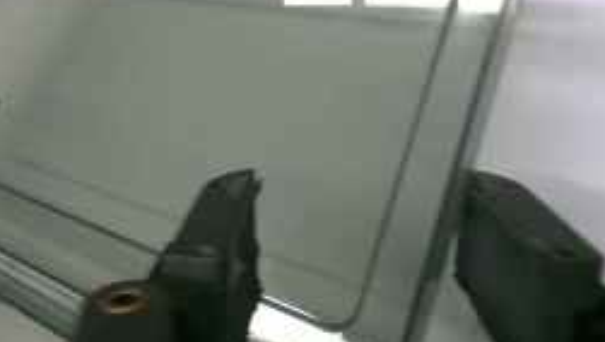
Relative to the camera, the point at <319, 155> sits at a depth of 14.9 centimeters.
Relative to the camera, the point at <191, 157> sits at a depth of 16.8 centimeters.
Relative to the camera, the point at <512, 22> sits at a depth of 14.4 centimeters.
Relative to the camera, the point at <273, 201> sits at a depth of 14.7 centimeters.
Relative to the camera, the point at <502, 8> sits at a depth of 14.7 centimeters.
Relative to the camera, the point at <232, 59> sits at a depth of 17.8 centimeters.
